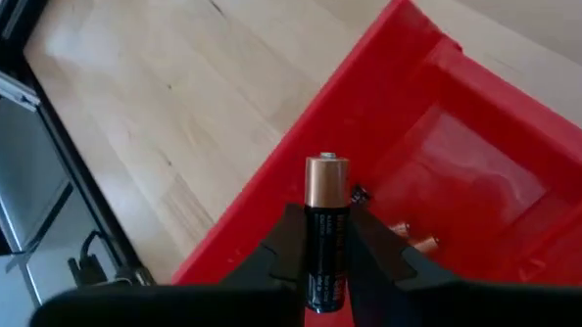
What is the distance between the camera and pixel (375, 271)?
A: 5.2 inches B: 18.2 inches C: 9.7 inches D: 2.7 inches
D: 2.7 inches
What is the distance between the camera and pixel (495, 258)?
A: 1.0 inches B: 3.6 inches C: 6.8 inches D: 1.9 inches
C: 6.8 inches
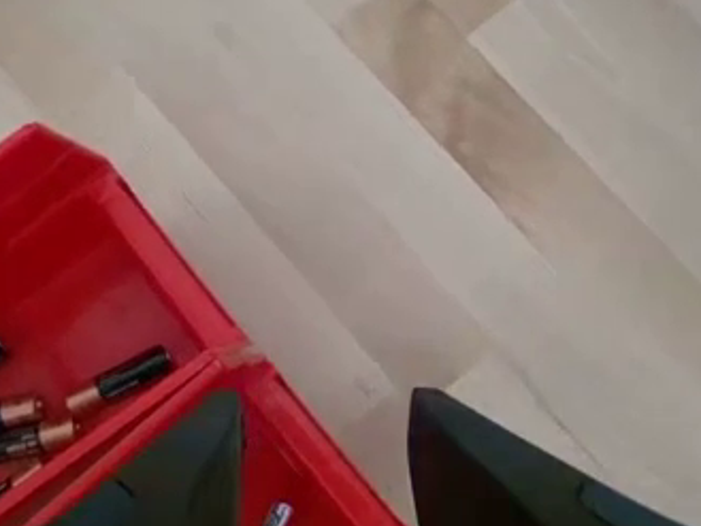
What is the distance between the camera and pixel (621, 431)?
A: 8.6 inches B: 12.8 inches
B: 12.8 inches
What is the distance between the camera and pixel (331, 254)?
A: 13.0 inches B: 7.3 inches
A: 13.0 inches
